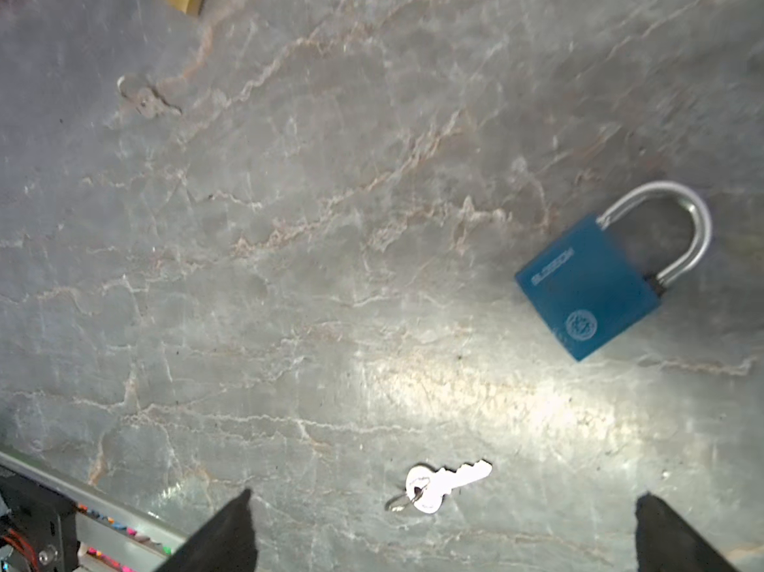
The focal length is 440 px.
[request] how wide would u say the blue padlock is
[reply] 3.5 centimeters
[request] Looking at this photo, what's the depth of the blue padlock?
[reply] 15.0 centimeters
